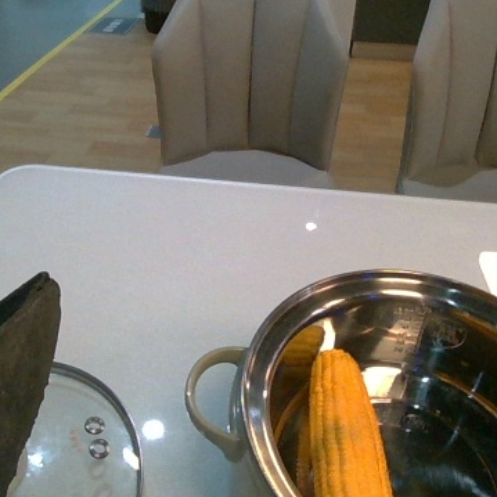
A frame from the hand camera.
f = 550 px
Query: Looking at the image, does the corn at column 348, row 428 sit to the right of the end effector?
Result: yes
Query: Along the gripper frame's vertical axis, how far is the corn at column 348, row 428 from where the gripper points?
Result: Moving 21.9 centimetres down aligns it.
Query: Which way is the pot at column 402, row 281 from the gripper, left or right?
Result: Easy: right.
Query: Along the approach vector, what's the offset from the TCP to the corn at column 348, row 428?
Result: Around 13.0 centimetres forward.
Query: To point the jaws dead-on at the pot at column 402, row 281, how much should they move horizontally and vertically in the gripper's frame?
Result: You'd move 11.7 centimetres right and 20.4 centimetres down.
